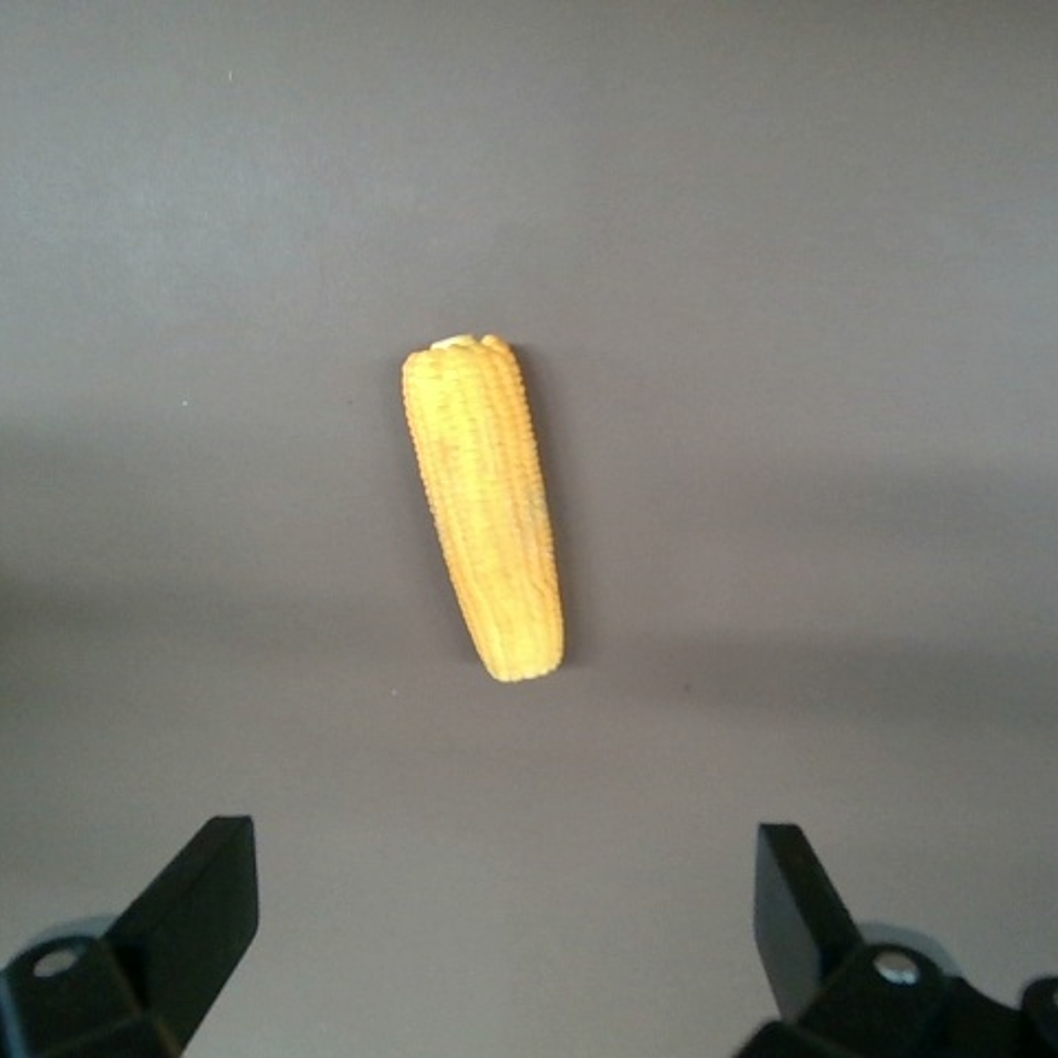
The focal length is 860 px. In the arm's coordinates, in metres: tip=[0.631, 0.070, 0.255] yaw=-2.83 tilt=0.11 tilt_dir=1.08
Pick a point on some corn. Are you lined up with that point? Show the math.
Corn: pixel (463, 386)
Spot straight below the gripper: (584, 555)
Error right in the image ≈ -0.047 m
Error up in the image ≈ 0.082 m
Image right, in the arm's axes = (cos(yaw), sin(yaw)) = (cos(-2.83), sin(-2.83)) = (-0.952, -0.307)
Image up, in the arm's axes = (-sin(yaw), cos(yaw)) = (0.307, -0.952)
Move = error right × image right + error up × image up = -0.047 × (-0.952, -0.307) + 0.082 × (0.307, -0.952) = (0.070, -0.064) m
Goal = tip + move = (0.631, 0.070) + (0.070, -0.064) = (0.701, 0.006) m
Distance to move = √(0.070² + (-0.064)²) = 0.095 m
Lined up (within 0.02 m)? 0.095 ≥ 0.02, so no
